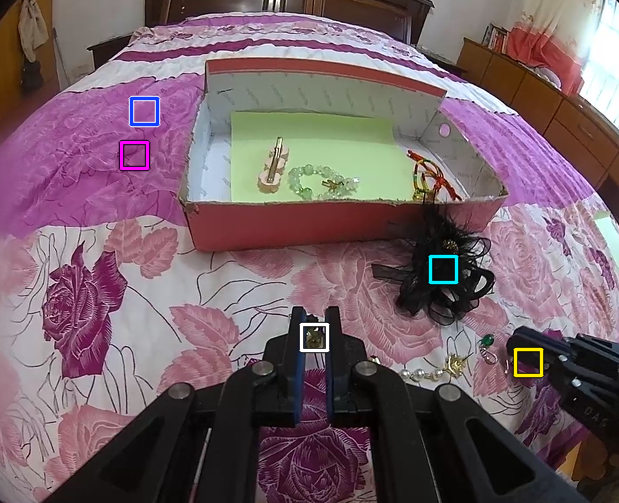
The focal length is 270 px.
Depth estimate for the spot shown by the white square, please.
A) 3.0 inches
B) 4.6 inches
B)
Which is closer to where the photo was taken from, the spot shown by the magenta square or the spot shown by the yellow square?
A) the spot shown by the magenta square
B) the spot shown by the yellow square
B)
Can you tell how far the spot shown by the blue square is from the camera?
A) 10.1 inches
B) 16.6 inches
A)
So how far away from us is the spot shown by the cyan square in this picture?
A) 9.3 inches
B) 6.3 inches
B)
